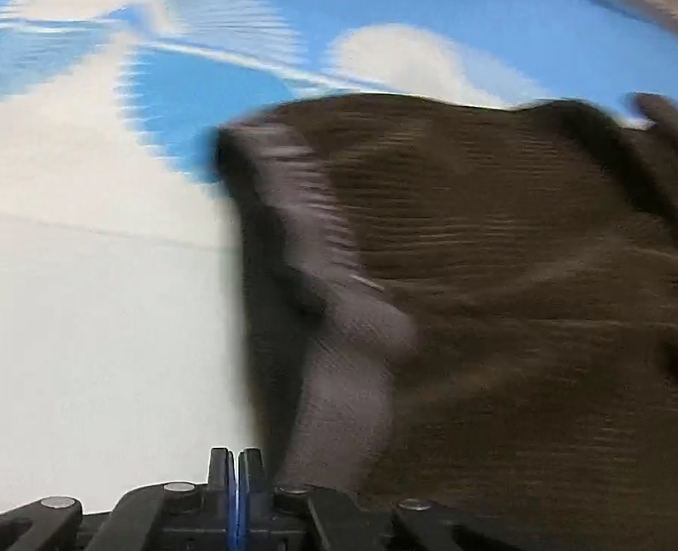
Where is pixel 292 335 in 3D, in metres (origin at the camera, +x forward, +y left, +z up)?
(0.238, 0.020, -0.026)

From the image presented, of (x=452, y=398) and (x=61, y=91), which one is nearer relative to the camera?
(x=452, y=398)

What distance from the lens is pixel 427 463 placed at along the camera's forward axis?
21.6 centimetres

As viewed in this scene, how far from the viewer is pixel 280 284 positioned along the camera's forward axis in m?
0.254

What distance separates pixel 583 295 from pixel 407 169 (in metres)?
0.127

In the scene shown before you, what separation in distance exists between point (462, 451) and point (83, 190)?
0.772 ft

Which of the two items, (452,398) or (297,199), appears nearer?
(452,398)

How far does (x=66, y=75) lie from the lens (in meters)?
0.340

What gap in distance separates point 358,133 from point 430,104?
0.247 feet

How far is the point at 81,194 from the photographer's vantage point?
11.09 inches

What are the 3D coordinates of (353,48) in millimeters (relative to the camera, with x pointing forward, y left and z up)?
(440, -17, 189)

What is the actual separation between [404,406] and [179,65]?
291mm

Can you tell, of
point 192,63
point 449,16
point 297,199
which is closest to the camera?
point 297,199

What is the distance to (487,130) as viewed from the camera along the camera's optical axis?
0.384m

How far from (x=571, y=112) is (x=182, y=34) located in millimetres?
314

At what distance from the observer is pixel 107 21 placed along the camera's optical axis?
15.54 inches

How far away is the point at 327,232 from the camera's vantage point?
0.898 ft

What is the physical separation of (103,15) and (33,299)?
0.937ft

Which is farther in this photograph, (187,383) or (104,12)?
(104,12)

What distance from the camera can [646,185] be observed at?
14.75 inches

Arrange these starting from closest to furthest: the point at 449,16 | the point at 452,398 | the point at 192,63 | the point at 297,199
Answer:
the point at 452,398
the point at 297,199
the point at 192,63
the point at 449,16

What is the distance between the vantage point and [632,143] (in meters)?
0.388

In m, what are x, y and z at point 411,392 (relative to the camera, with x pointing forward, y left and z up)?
(0.230, -0.031, -0.049)
